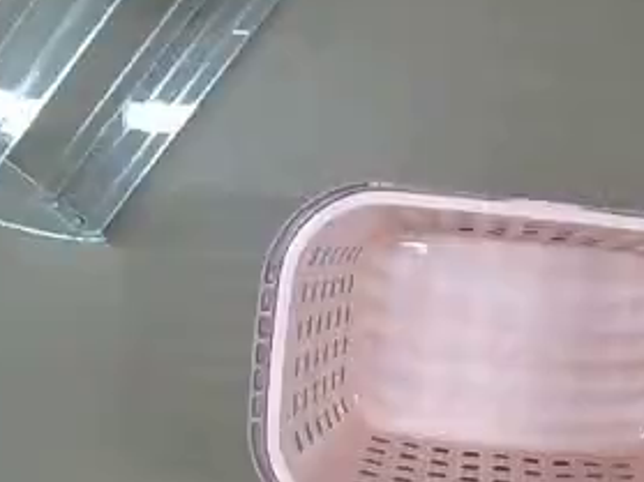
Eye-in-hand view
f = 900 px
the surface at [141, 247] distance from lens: 69cm
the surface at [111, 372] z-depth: 70cm
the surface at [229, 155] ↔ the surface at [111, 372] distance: 18cm
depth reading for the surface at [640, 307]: 63cm
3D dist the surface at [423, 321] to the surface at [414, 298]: 2cm
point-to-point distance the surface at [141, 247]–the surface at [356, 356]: 18cm
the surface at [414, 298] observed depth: 66cm
